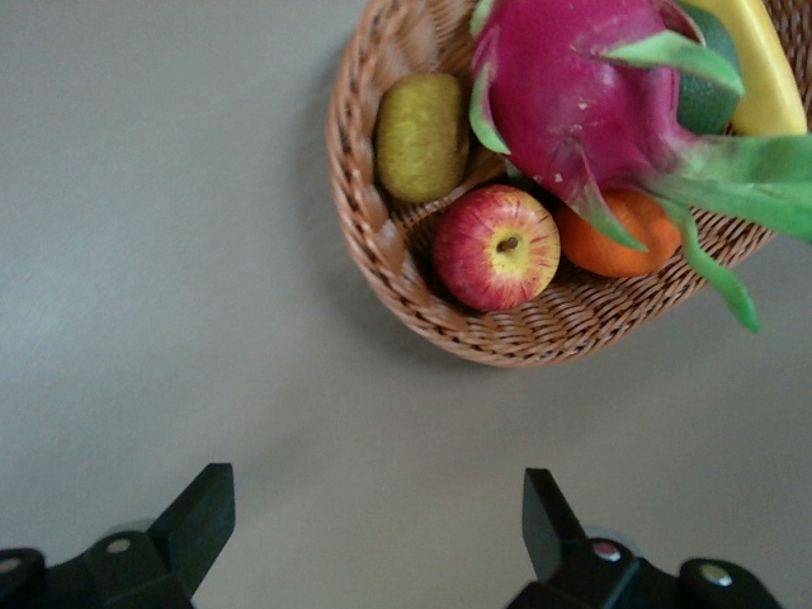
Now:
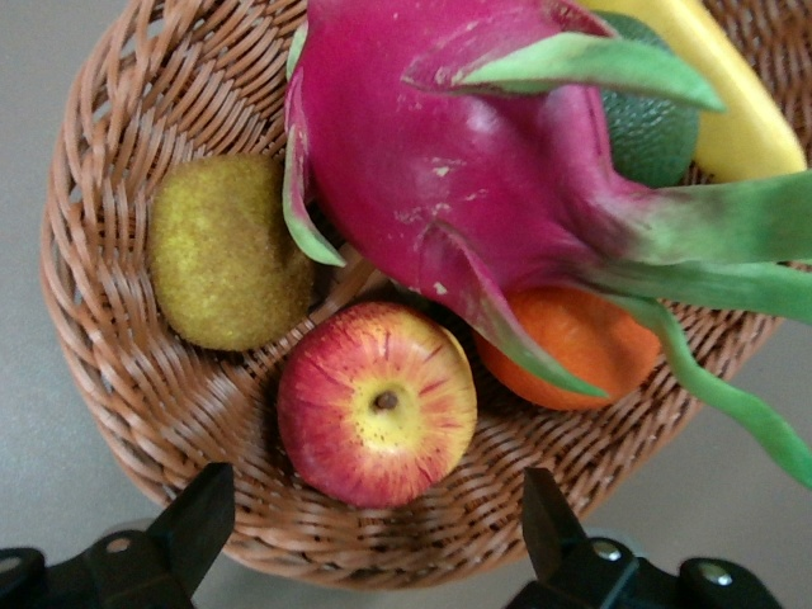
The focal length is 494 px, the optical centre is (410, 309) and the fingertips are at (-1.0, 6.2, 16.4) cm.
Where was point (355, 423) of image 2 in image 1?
[490, 254]
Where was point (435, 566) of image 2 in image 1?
[513, 353]
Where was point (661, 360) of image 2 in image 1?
[676, 259]
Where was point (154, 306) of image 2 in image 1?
[373, 164]
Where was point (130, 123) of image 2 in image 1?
[385, 46]
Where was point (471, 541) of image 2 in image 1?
[535, 345]
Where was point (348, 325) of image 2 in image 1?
[494, 194]
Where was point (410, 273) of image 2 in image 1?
[542, 166]
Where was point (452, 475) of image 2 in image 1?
[524, 311]
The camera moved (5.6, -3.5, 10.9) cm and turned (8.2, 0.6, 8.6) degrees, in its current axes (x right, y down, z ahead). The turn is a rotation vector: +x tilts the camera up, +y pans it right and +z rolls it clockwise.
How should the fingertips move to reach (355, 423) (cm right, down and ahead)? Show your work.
Match in image 1: (490, 254)
Lens distortion: small
Corrected for the turn = (490, 254) rotated by (-8.2, -0.6, -8.6) degrees = (480, 314)
Disparity in x = 480 - 355 = 125 px
Pixels from centre = 480 - 410 = 70 px
Depth = (focal length · move right - pixels from centre · move ahead) / disparity = (494 · 5.6 - 70 · 10.9) / 125 = (2766.4 - 763) / 125 = 2003.4 / 125 = 16.0 cm
Right of the camera = (x - centre x) · depth / focal length = (355 - 410) · 16.0 / 494 = -1.8 cm
Down from the camera = (y - centre y) · depth / focal length = (423 - 309) · 16.0 / 494 = 3.7 cm
Offset = (right, down, depth) - fingertips = (-1.8, 3.7, 16.0) - (-1.0, 6.2, 16.4) = (-0.8, -2.5, -0.4) cm
Would closing now pinch that exact spot? no
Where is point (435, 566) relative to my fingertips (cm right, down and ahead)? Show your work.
Match in image 1: (513, 353)
Lens distortion: small
Corrected for the turn = (513, 353) rotated by (-8.2, -0.6, -8.6) degrees = (521, 409)
Disparity in y = 409 - 566 = -157 px
Pixels from centre = 409 - 309 = 100 px
Depth = (focal length · move down - pixels from centre · move ahead) / disparity = (494 · (-3.5) - 100 · 10.9) / (-157) = (-1729 - 1090) / (-157) = -2819 / (-157) = 18.0 cm
Right of the camera = (x - centre x) · depth / focal length = (435 - 410) · 18.0 / 494 = 0.9 cm
Down from the camera = (y - centre y) · depth / focal length = (566 - 309) · 18.0 / 494 = 9.4 cm
Offset = (right, down, depth) - fingertips = (0.9, 9.4, 18.0) - (-1.0, 6.2, 16.4) = (1.9, 3.2, 1.6) cm
Would closing now pinch that exact spot? no
